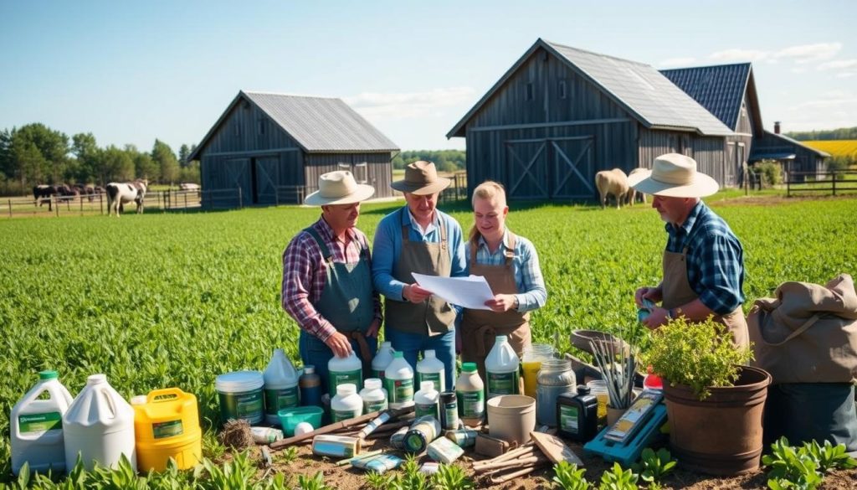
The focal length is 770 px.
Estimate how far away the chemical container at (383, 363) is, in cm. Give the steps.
Edges: (389, 341), (375, 377)
Physical span ≈ 25.4 cm
Apparent span = √((389 - 375)² + (377 - 341)²) = 39 px
Distance from the camera = focal length · physical span / apparent span = 770 · 25.4 / 39 = 501.5 cm
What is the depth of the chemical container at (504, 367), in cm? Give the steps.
Edges: (500, 335), (503, 395)
Physical span ≈ 37.2 cm
Apparent span = √((503 - 500)² + (395 - 335)²) = 60 px
Distance from the camera = focal length · physical span / apparent span = 770 · 37.2 / 60 = 477.4 cm
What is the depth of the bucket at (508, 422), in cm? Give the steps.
Edges: (516, 394), (515, 444)
Physical span ≈ 28.6 cm
Apparent span = √((516 - 515)² + (444 - 394)²) = 50 px
Distance from the camera = focal length · physical span / apparent span = 770 · 28.6 / 50 = 440.4 cm
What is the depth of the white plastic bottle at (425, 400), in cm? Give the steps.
Edges: (426, 380), (427, 415)
Physical span ≈ 21.0 cm
Apparent span = √((427 - 426)² + (415 - 380)²) = 35 px
Distance from the camera = focal length · physical span / apparent span = 770 · 21.0 / 35 = 462.0 cm
